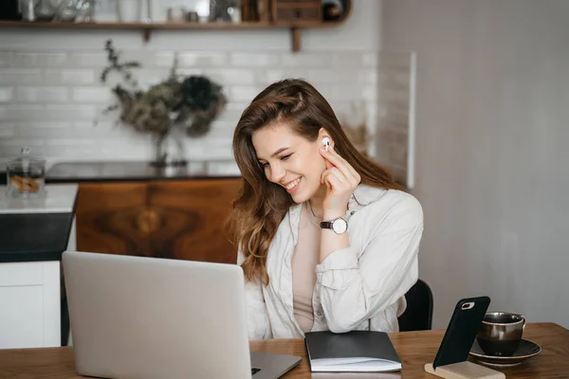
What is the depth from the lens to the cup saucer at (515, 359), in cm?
169.0
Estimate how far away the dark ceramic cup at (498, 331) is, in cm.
168.9
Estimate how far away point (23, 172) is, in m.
3.23
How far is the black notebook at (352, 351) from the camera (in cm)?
170.1
